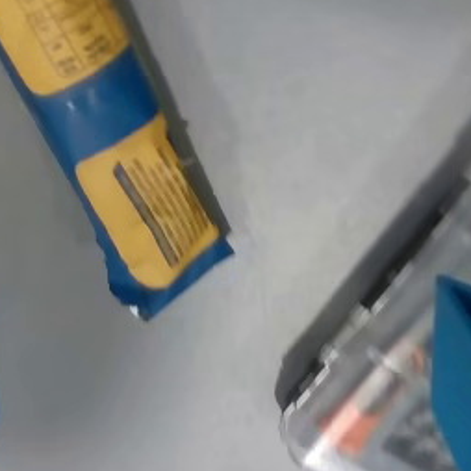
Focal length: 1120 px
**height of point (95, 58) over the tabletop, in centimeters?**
2.9 centimeters

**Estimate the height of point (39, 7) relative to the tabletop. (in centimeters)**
3.0 centimeters

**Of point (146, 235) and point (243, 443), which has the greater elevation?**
point (146, 235)

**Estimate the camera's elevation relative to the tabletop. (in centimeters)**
35.0 centimeters

